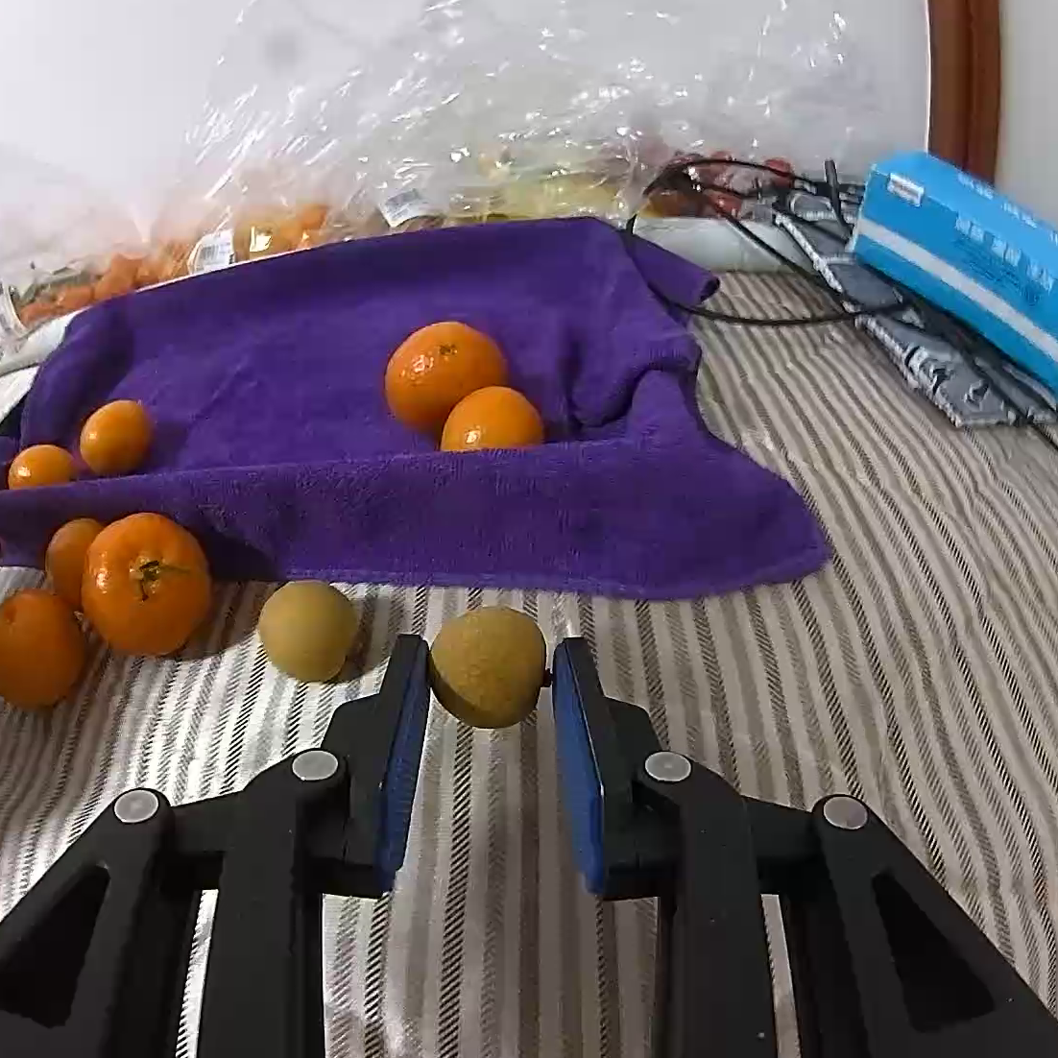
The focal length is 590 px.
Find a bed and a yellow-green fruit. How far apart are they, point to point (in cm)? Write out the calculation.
Bed: at (961, 667), depth: about 12.5 cm
Yellow-green fruit: at (488, 664), depth: about 11.0 cm
Difference in the image plane: about 13.5 cm
Depth difference = 12.5 - 11.0 = 1.5 cm
Distance = sqrt(difference in the image plane^2 + depth difference^2) = sqrt(13.5^2 + 1.5^2) = 13.6 cm
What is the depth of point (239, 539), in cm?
17.5
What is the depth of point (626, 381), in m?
0.18
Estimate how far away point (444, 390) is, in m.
0.19
